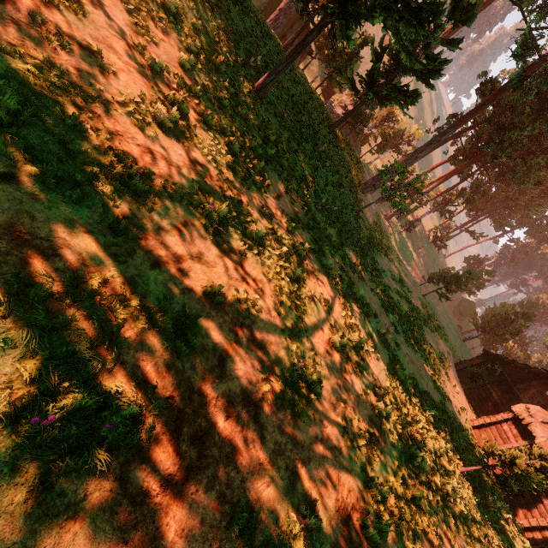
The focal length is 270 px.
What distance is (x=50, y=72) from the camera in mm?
5414

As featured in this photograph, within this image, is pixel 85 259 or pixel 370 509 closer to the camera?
pixel 85 259

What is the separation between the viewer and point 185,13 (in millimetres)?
10656

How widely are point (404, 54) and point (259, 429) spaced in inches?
594

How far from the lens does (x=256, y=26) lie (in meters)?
16.8

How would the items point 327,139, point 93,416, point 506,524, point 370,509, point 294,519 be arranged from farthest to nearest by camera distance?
point 327,139
point 506,524
point 370,509
point 294,519
point 93,416

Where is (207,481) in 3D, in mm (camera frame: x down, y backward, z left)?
(2913, -3844, 931)

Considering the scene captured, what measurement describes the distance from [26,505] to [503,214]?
3015 inches

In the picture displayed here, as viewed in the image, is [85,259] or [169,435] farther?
[85,259]

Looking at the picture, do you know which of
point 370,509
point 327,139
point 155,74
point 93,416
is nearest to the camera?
point 93,416

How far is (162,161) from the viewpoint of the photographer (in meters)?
6.79

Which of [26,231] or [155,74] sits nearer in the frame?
[26,231]

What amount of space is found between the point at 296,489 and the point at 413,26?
52.6ft

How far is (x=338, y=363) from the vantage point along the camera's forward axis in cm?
839

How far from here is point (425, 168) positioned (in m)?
77.2

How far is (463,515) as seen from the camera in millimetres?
9570

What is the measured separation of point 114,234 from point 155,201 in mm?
1467

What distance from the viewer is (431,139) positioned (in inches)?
977

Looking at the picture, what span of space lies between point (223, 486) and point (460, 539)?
32.1 feet

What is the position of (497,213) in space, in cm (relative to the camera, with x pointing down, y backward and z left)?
(-1209, -5488, -4484)

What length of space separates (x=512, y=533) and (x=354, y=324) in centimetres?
1264

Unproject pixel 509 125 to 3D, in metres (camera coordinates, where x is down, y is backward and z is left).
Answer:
(-13.82, -25.48, -21.86)

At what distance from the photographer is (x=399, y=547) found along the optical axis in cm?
627
